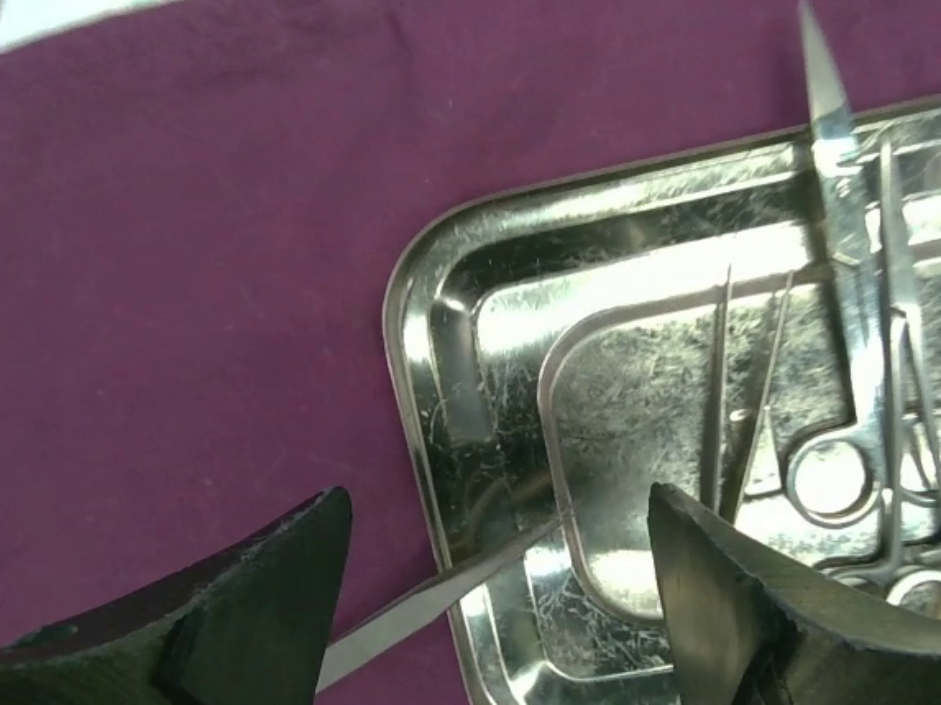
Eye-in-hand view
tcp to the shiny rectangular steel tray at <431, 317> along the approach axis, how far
approx. 53 millimeters
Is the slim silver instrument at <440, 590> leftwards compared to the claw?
yep
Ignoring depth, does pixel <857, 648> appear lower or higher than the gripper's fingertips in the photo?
lower
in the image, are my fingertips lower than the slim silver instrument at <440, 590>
nope
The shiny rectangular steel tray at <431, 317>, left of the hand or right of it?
left
